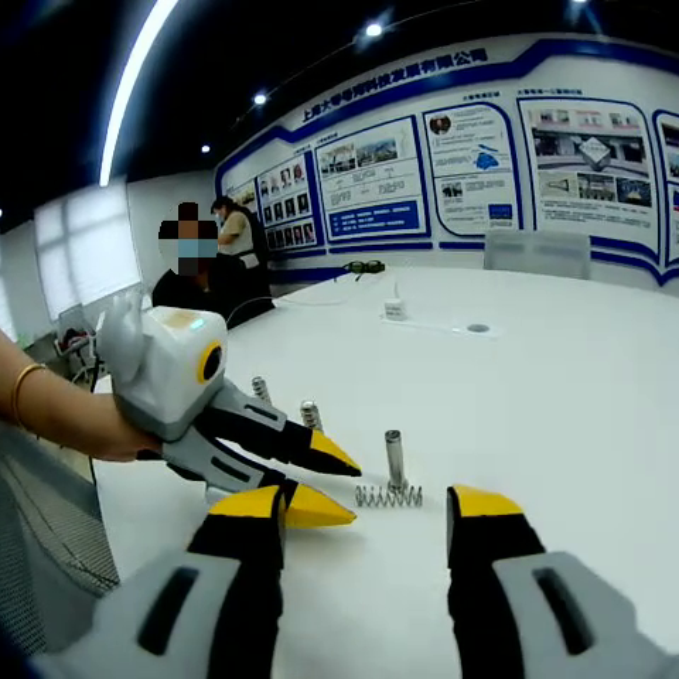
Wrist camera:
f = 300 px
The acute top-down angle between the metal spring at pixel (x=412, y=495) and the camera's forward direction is 74°.
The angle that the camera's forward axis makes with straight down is 69°.
